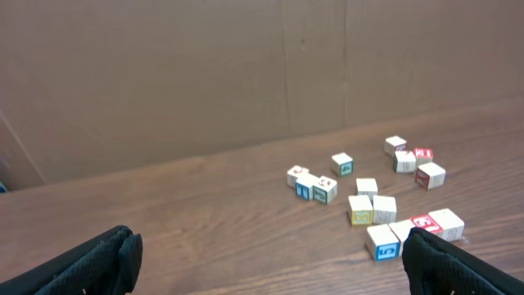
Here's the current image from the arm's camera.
By how much should the gripper move forward to bring its tips level with the cow cube at (430,175), in centimetres?
Answer:
30.1 cm
Tell me the sideways distance I'd have to cover to line up with the cow cube at (430,175). I need it in centimetres.
Answer:
Right: 27.7 cm
